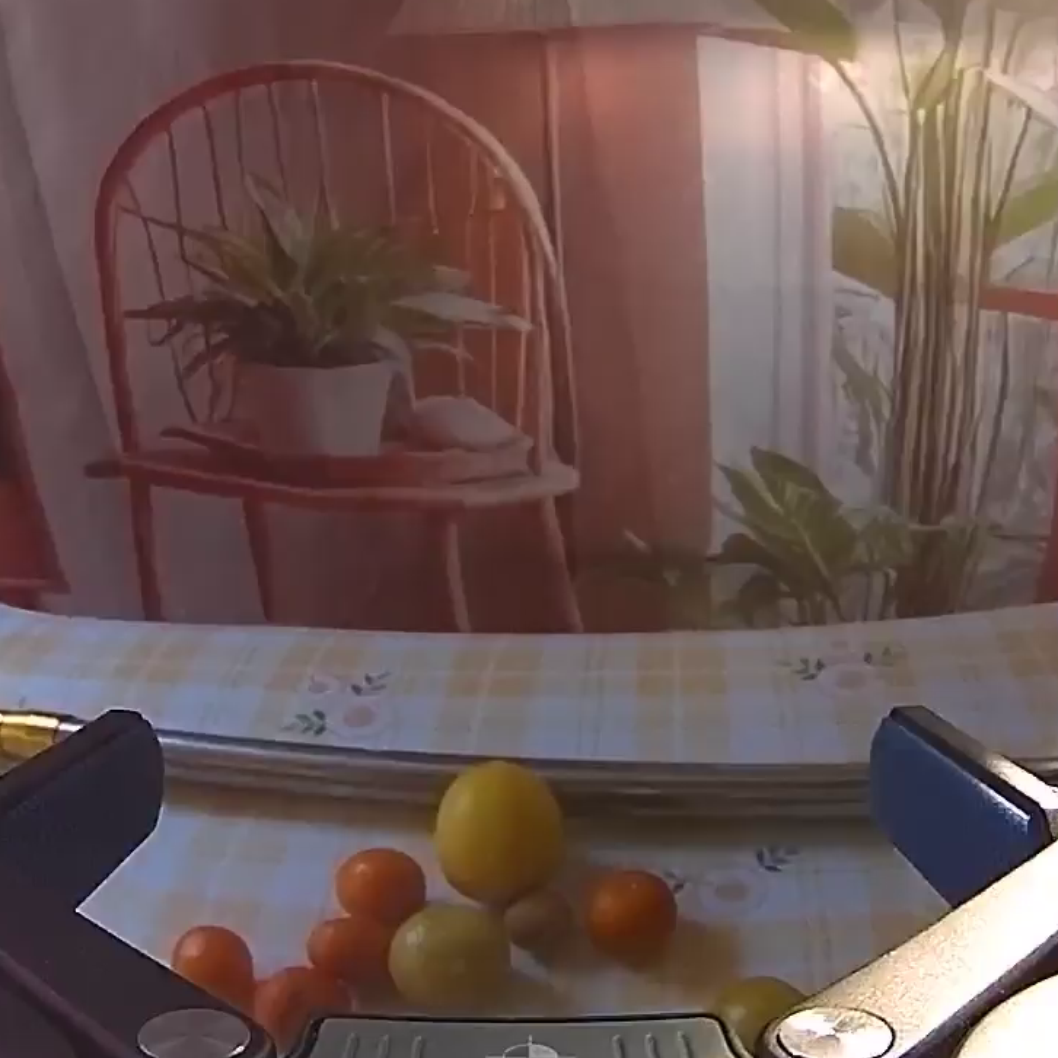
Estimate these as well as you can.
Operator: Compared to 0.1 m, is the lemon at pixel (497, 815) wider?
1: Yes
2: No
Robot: 2
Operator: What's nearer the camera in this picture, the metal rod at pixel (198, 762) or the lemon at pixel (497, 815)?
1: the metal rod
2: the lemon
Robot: 2
